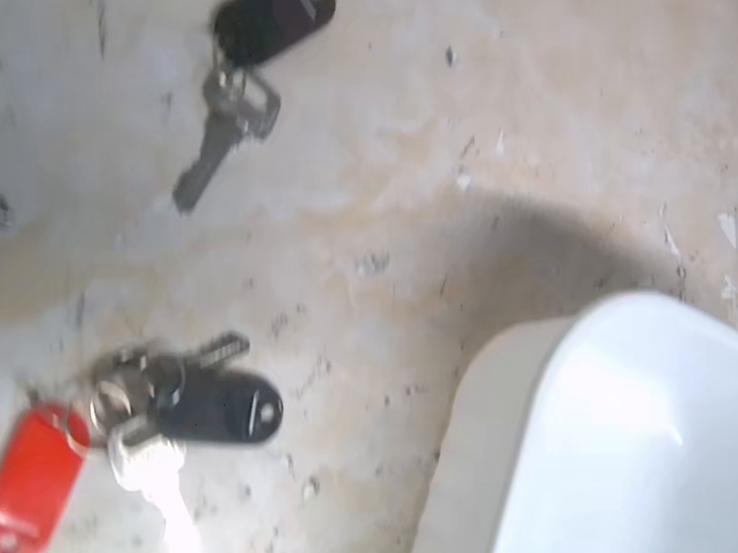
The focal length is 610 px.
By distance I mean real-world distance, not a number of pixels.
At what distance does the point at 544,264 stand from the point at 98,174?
17.8 cm

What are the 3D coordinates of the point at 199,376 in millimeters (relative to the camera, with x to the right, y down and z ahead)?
(-58, 33, 207)

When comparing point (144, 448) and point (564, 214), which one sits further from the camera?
point (564, 214)

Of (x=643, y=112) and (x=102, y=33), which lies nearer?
(x=102, y=33)

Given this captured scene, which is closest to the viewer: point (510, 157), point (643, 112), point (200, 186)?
point (200, 186)

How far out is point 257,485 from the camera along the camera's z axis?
21.3 centimetres

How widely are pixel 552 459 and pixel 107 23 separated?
230 mm

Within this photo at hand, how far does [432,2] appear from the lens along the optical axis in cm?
25.4

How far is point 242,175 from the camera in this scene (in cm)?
21.9

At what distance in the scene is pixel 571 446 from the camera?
0.878 ft

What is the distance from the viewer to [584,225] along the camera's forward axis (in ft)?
0.92

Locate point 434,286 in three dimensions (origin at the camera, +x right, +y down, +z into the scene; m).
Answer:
(0.026, 0.005, 0.246)

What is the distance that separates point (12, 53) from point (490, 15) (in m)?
0.18

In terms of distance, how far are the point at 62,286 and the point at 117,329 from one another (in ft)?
0.07

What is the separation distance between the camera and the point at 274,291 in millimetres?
221

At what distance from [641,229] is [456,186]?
0.10 meters

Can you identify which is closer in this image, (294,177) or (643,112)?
(294,177)

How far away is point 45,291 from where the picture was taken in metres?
0.19

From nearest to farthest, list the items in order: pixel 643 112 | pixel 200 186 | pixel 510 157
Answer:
pixel 200 186, pixel 510 157, pixel 643 112

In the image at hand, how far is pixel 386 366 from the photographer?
0.774 ft

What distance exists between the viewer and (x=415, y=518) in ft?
0.78

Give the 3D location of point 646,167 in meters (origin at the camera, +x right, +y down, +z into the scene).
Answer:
(0.130, -0.046, 0.296)

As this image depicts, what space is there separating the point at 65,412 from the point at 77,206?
2.41 inches
